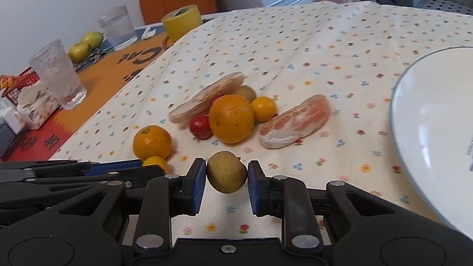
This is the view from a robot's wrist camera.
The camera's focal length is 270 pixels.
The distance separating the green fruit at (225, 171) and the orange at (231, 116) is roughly 4 inches.
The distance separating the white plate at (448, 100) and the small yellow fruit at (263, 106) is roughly 7 inches.
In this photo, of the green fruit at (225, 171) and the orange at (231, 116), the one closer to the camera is the green fruit.
